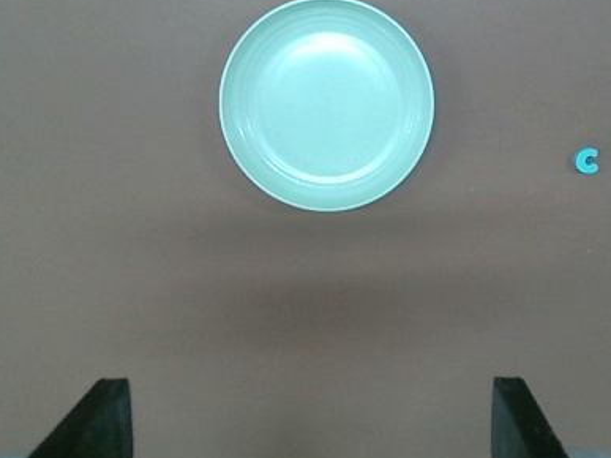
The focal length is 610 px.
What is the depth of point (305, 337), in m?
0.625
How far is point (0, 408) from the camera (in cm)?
63.7
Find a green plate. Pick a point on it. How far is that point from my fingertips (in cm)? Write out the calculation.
Where the fingertips would meet: pixel (313, 391), depth ≈ 16.4 cm
Green plate: pixel (327, 97), depth ≈ 58.2 cm
Forward = object depth − fingertip depth = 58.2 − 16.4 = 41.8 cm
Right of the fingertips ≈ -1.3 cm
Down from the fingertips ≈ -12.2 cm
Distance = √(forward² + right² + down²) = √(41.8² + (-1.3)² + (-12.2)²) = 43.6 cm
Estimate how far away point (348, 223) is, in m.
0.607
